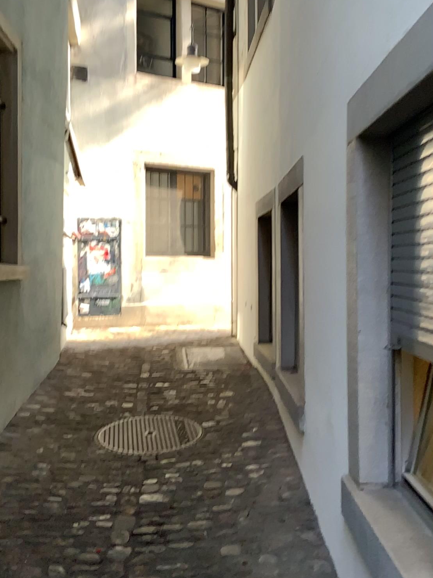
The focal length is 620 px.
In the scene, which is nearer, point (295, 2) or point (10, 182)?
point (295, 2)

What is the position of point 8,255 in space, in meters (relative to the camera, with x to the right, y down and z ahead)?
(-1.42, -0.23, 4.26)

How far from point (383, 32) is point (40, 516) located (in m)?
2.48

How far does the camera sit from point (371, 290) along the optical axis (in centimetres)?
207

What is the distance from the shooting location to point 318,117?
265 cm

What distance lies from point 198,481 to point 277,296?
1504 mm

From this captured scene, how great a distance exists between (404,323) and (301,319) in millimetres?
1669

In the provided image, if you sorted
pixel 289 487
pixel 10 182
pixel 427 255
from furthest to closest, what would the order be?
pixel 10 182 → pixel 289 487 → pixel 427 255

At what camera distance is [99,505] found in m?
3.04

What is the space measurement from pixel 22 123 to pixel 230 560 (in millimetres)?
3418

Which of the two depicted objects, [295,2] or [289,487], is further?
[295,2]

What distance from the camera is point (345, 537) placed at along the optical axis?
223 centimetres

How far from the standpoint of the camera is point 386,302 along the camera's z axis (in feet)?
6.75

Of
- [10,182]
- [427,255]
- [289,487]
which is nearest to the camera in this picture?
[427,255]

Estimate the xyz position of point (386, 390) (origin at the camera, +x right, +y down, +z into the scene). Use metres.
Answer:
(0.56, 0.33, 2.05)

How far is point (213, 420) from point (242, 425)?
258 mm

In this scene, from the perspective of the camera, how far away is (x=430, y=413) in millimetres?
2142

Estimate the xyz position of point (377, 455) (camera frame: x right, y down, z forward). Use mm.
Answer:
(530, 545, 2068)

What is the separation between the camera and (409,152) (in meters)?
1.80

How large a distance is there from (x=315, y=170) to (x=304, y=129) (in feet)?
2.07

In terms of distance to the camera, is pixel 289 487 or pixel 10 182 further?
pixel 10 182

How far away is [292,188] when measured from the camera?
386cm

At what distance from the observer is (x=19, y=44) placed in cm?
447
